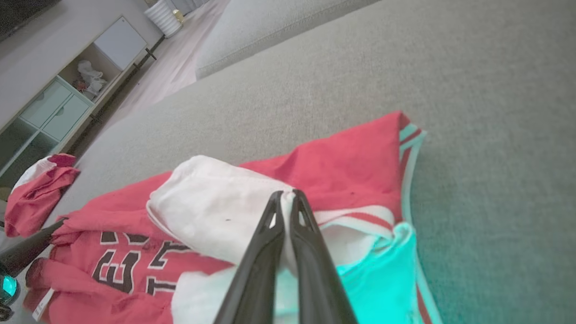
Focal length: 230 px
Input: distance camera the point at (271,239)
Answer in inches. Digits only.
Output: 3.0
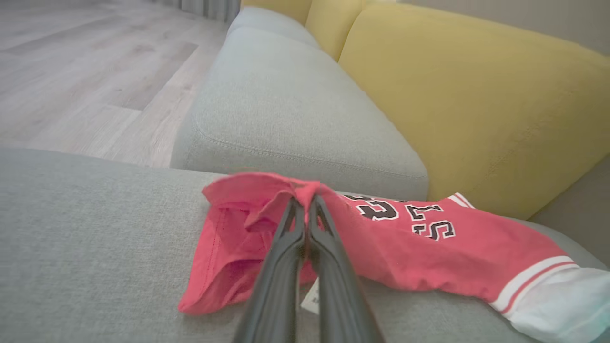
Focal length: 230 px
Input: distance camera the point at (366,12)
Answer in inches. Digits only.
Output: 43.8
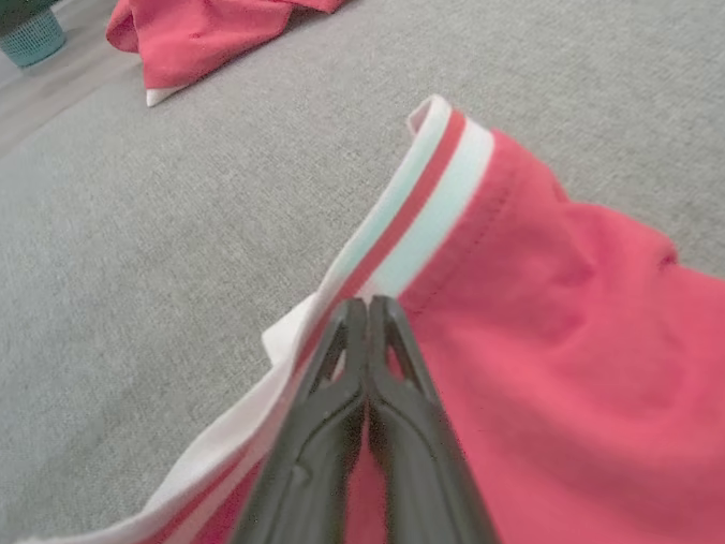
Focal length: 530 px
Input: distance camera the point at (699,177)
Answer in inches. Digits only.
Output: 5.7
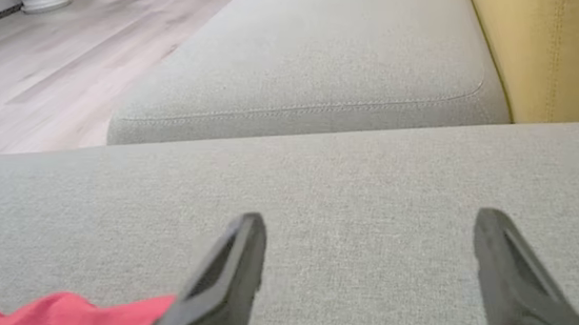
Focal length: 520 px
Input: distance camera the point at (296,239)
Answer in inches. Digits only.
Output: 13.7
